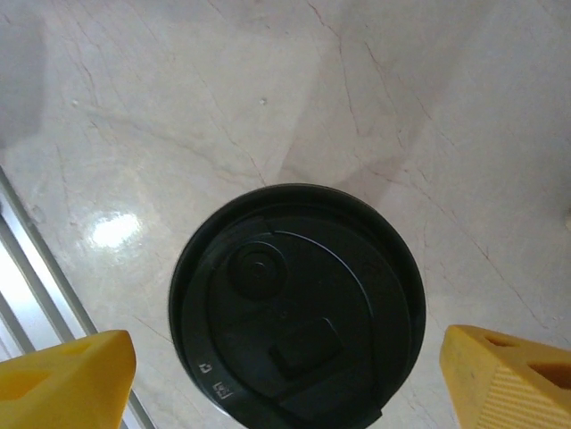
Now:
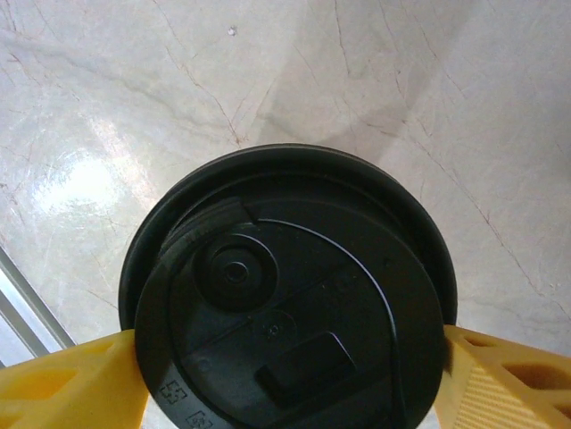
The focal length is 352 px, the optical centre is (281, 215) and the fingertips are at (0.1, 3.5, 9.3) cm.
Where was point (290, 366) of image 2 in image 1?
[297, 347]
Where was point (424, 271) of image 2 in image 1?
[394, 275]
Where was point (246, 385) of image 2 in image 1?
[261, 359]
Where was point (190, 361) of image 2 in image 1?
[220, 338]
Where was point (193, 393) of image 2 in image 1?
[221, 364]
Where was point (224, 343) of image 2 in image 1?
[246, 324]
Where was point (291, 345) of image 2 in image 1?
[296, 327]
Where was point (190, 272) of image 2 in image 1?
[225, 269]
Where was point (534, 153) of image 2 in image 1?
[524, 197]
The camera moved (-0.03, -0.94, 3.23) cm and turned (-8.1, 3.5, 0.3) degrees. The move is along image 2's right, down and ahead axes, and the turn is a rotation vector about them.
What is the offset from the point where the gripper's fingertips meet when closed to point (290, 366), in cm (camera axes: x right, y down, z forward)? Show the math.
In image 1: (297, 347)
Lens distortion: small
Corrected for the turn = (297, 347) rotated by (8.1, -3.5, -0.3) degrees = (276, 293)
Disparity in y = 293 − 366 = -73 px
Pixels from centre = 293 − 215 = 78 px
Depth = (focal length × move down − pixels from centre × move ahead) / disparity = (352 × (-0.94) − 78 × 3.23) / (-73) = (-330.88 − 251.94) / (-73) = -582.82 / (-73) = 8.0 cm
Right of the camera = (x − centre x) × depth / focal length = (290 − 281) × 8.0 / 352 = 0.2 cm
Down from the camera = (y − centre y) × depth / focal length = (366 − 215) × 8.0 / 352 = 3.4 cm
Offset = (right, down, depth) − fingertips = (0.2, 3.4, 8.0) − (0.1, 3.5, 9.3) = (0.1, -0.1, -1.3) cm
Would the fingertips close on that exact spot? yes
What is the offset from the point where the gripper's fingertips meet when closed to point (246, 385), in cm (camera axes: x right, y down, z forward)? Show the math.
In image 1: (261, 359)
Lens distortion: small
Corrected for the turn = (261, 359) rotated by (8.1, -3.5, -0.3) degrees = (241, 304)
Disparity in y = 304 − 385 = -81 px
Pixels from centre = 304 − 215 = 89 px
Depth = (focal length × move down − pixels from centre × move ahead) / disparity = (352 × (-0.94) − 89 × 3.23) / (-81) = (-330.88 − 287.47) / (-81) = -618.35 / (-81) = 7.6 cm
Right of the camera = (x − centre x) × depth / focal length = (246 − 281) × 7.6 / 352 = -0.8 cm
Down from the camera = (y − centre y) × depth / focal length = (385 − 215) × 7.6 / 352 = 3.7 cm
Offset = (right, down, depth) − fingertips = (-0.8, 3.7, 7.6) − (0.1, 3.5, 9.3) = (-0.9, 0.2, -1.7) cm
Would the fingertips close on that exact spot? yes
